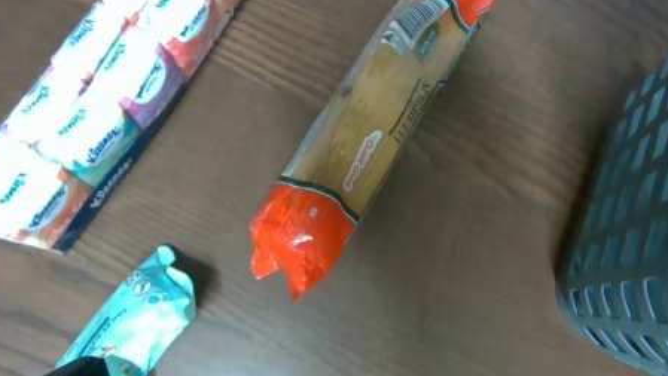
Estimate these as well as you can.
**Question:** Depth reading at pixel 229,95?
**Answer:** 16 in, roughly.

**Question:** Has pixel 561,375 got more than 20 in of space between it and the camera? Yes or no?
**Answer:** no

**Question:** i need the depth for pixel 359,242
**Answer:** Its depth is about 15 in.

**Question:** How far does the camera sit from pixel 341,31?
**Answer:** The camera is 16 in from pixel 341,31.

